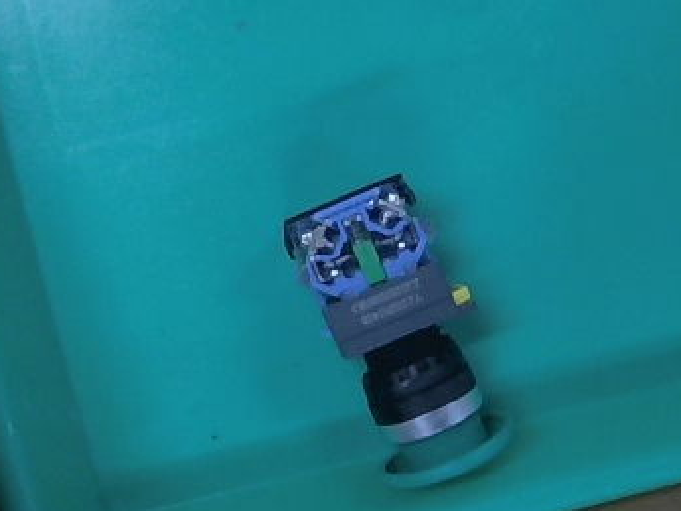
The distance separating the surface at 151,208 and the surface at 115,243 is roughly 0.5 inches.
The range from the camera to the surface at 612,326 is 10.4 inches.
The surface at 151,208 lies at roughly 10.0 inches from the camera.
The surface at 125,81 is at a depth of 9.9 inches.
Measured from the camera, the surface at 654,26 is 10.2 inches away.
